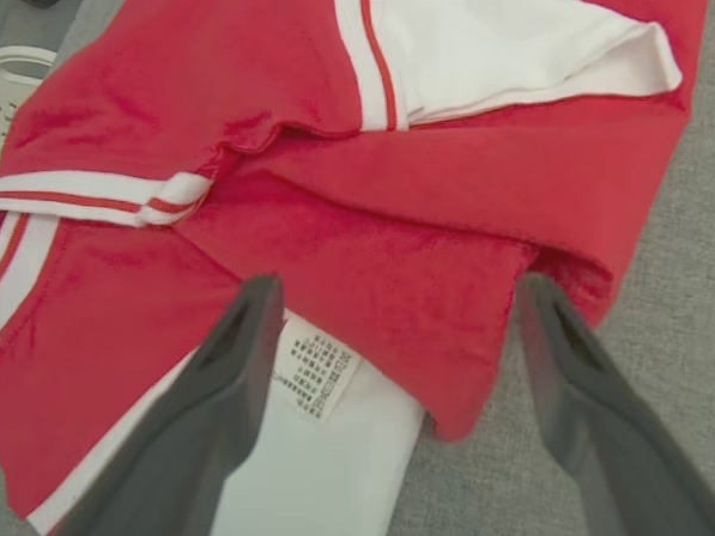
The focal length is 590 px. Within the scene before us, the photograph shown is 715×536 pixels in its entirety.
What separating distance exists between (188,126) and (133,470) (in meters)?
0.138

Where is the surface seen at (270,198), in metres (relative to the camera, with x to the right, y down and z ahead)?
(-0.027, -0.022, 0.182)

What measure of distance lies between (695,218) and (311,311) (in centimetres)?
12.6

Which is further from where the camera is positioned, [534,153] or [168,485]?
[534,153]

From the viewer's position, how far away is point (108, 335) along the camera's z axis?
0.634ft

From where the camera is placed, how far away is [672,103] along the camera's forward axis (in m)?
0.187

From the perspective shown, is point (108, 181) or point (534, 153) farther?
point (108, 181)

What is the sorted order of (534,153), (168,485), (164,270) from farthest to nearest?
(164,270) > (534,153) > (168,485)

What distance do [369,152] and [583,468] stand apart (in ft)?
0.386

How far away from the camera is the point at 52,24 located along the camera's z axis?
27.34 inches

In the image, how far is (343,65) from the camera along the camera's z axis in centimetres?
18.1

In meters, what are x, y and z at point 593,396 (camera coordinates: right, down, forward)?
(0.031, 0.017, 0.076)

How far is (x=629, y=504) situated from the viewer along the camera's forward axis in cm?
6.5

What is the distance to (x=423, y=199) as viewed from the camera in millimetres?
164

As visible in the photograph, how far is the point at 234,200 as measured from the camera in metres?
0.184

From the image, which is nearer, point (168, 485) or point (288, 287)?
point (168, 485)

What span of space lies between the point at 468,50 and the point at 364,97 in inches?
1.67

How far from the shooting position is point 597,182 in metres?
0.158

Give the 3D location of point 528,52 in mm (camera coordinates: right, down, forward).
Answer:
(57, -72, 191)

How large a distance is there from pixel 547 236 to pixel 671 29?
0.326 ft

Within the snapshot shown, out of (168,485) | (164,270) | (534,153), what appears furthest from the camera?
(164,270)

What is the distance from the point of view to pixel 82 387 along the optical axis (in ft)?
0.621

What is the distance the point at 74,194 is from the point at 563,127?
15.9 cm
